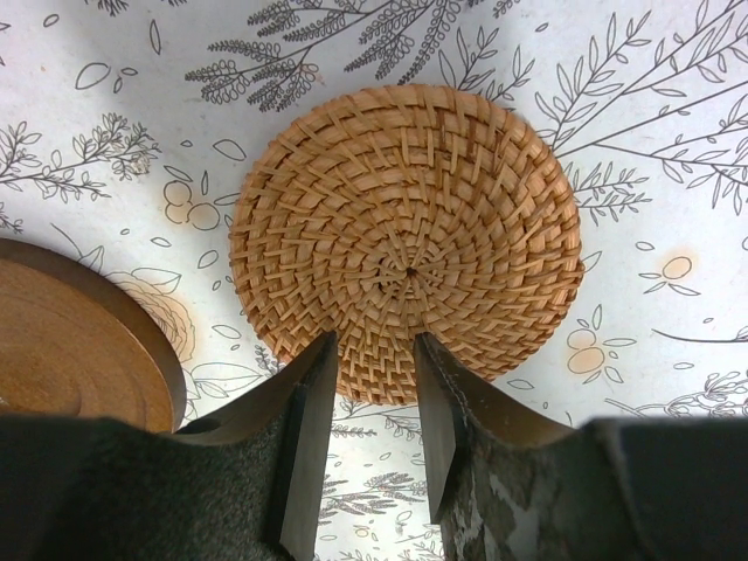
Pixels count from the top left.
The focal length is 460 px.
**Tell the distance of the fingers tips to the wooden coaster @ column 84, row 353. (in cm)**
9.8

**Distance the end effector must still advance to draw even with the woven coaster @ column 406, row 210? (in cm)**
1.8

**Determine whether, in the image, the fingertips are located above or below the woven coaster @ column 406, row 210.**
Below.

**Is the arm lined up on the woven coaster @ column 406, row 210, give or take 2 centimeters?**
Nope.

